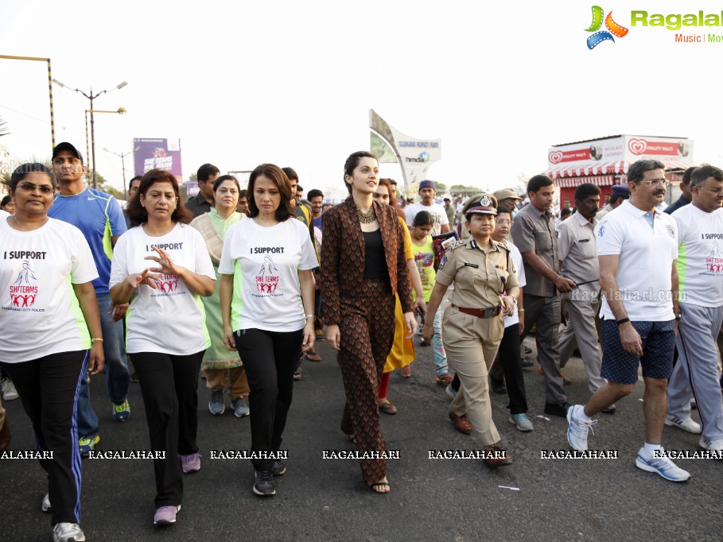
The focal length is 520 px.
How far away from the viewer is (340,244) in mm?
3557

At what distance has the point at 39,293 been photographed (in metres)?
2.86

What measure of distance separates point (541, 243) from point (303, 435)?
280cm

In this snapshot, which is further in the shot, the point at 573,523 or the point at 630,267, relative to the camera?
the point at 630,267

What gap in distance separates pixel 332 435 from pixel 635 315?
250 centimetres

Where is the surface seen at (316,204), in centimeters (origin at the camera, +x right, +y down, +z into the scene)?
(-71, -106, 835)

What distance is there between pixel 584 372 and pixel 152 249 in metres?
4.93

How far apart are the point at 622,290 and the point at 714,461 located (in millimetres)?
1410

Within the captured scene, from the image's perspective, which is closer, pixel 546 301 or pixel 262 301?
pixel 262 301

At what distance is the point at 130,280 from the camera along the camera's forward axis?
3.06 metres

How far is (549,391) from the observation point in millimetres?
4719

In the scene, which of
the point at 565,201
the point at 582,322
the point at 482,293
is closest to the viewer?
the point at 482,293

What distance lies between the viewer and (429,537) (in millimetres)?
2868

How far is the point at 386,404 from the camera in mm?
4755

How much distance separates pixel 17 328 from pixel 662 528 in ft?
12.3

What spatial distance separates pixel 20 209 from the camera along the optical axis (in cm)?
293

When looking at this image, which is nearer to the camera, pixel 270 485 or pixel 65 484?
pixel 65 484

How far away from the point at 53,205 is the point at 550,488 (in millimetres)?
4229

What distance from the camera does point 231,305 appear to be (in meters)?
3.51

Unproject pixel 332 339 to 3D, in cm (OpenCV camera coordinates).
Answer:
(-19, 46, 346)

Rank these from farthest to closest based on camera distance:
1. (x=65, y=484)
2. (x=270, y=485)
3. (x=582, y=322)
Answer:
1. (x=582, y=322)
2. (x=270, y=485)
3. (x=65, y=484)

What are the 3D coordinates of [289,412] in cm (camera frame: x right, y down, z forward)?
(-66, 130, 477)

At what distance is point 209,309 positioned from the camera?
4.61 m
